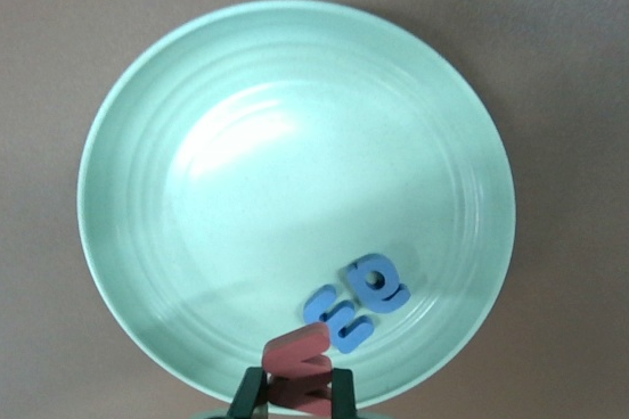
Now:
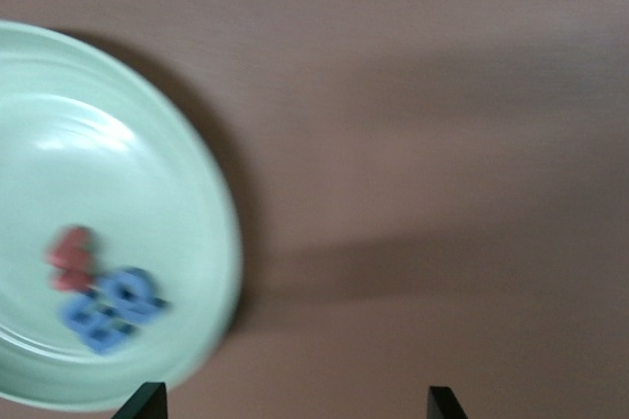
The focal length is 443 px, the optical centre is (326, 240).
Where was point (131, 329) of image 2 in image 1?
[372, 319]
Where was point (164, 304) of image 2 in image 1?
[408, 287]
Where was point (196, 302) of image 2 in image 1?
[450, 277]
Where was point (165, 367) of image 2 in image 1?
[424, 352]
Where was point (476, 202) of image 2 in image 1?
out of view
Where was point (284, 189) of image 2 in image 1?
[534, 138]
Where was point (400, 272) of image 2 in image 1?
out of view
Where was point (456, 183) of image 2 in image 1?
out of view
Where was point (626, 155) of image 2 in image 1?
out of view
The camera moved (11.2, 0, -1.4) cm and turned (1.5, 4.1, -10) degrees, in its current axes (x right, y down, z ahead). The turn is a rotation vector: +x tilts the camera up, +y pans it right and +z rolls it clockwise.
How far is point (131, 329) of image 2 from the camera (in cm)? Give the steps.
Same point in image 1: (372, 319)
Lens distortion: small
Without the rotation = (372, 319) rotated by (-1.5, -4.1, 10) degrees = (325, 335)
Parallax in x = 325 - 131 = 194 px
Pixels from centre = 325 - 326 = -1 px
Depth = (focal length * move right - pixels from centre * move ahead) / parallax = (443 * 11.2 - (-1) * (-1.4)) / 194 = (4961.6 - 1.4) / 194 = 4960.2 / 194 = 25.6 cm
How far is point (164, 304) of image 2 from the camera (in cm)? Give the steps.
Same point in image 1: (408, 287)
Lens distortion: small
Without the rotation = (408, 287) rotated by (-1.5, -4.1, 10) degrees = (366, 309)
Parallax in x = 366 - 164 = 202 px
Pixels from centre = 366 - 326 = 40 px
Depth = (focal length * move right - pixels from centre * move ahead) / parallax = (443 * 11.2 - 40 * (-1.4)) / 202 = (4961.6 - (-56)) / 202 = 5017.6 / 202 = 24.8 cm
